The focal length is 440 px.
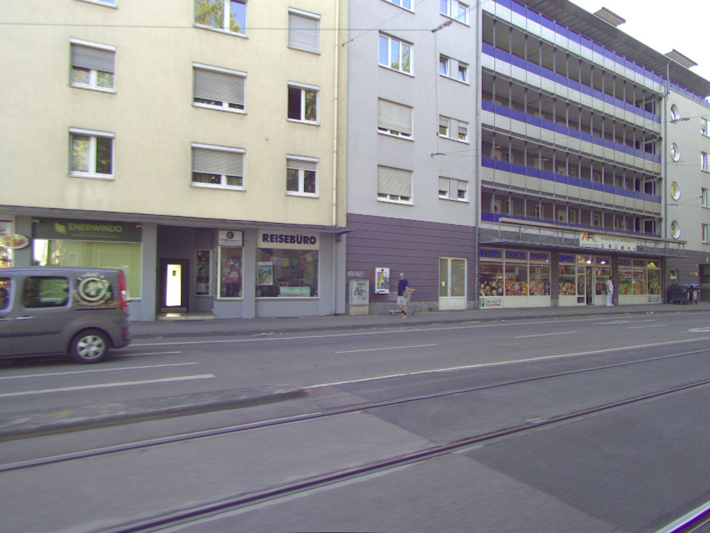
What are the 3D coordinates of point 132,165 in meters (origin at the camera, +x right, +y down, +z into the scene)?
(-7.38, -3.21, 14.20)

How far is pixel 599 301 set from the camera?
91.2 ft

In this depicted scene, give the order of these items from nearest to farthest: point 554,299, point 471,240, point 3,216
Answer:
point 3,216
point 471,240
point 554,299

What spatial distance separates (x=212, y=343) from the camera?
10.0m

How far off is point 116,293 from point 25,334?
159 centimetres

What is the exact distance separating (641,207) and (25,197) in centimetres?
3542

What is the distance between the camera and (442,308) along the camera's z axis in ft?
63.8

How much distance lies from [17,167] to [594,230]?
26.9 m

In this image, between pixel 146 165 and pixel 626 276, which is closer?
pixel 146 165

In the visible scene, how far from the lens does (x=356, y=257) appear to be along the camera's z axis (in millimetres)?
17859

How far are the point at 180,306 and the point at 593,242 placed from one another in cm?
2218

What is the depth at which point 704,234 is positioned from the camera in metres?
36.7

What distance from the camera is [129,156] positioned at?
46.5 ft

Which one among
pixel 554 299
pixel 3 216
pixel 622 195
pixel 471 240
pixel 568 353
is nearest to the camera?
pixel 568 353

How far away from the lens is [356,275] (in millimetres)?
17449

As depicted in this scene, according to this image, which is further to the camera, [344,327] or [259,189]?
[259,189]

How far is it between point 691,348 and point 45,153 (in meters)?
17.9

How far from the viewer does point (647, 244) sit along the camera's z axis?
31394 millimetres

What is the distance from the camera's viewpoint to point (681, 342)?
35.2 ft

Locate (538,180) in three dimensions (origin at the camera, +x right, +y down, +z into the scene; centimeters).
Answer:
(1014, -460, 2477)

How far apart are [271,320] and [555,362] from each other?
9020mm

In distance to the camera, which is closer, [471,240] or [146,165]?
[146,165]

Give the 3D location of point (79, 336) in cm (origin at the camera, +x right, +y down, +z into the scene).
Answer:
(-508, 124, 782)
